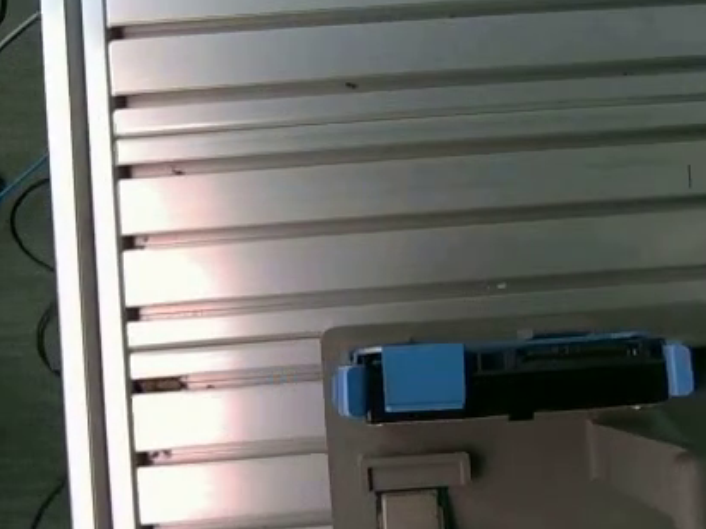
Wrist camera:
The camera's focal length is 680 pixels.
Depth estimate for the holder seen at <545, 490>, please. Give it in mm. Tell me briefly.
Looking through the camera, the holder seen at <545, 490> is about 355 millimetres away.
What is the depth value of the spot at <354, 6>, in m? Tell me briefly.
Measured from the camera, the spot at <354, 6> is 0.405 metres away.
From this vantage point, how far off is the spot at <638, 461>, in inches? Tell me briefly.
Seen from the camera, the spot at <638, 461> lies at a depth of 11.2 inches.
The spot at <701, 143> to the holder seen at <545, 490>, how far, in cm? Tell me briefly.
Straight-line distance, the spot at <701, 143> to the holder seen at <545, 490>: 21.7 centimetres.
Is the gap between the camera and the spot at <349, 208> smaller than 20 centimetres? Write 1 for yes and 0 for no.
0
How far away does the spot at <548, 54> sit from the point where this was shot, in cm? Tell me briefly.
From the lens, the spot at <548, 54> is about 39.5 centimetres away.
